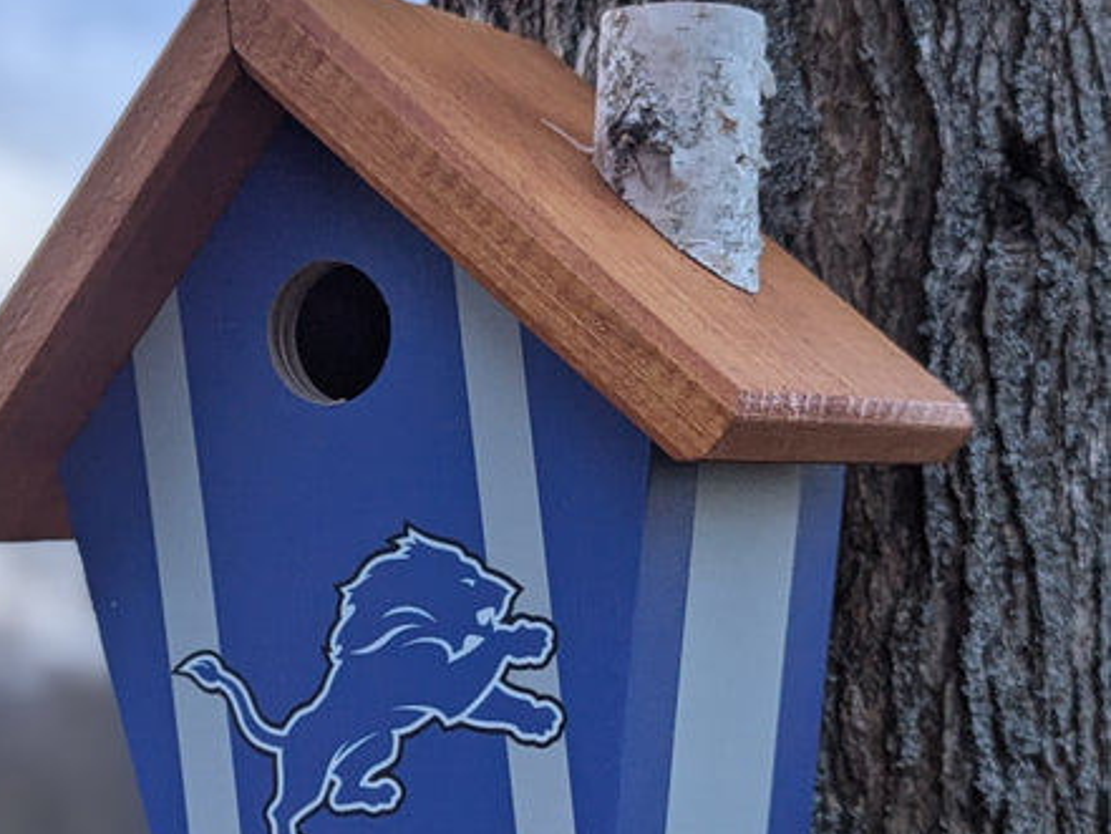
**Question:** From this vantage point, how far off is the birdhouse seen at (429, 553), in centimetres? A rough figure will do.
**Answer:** About 73 centimetres from the camera.

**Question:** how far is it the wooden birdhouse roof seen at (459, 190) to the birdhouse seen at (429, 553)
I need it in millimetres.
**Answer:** Best guess: 79 millimetres.

